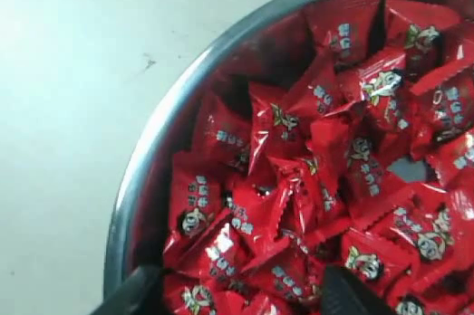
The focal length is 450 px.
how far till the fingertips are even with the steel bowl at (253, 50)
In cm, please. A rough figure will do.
Only counting the approach direction, the steel bowl at (253, 50) is forward of the fingertip plane by 8 centimetres.

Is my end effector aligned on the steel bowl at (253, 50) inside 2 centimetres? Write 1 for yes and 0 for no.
0

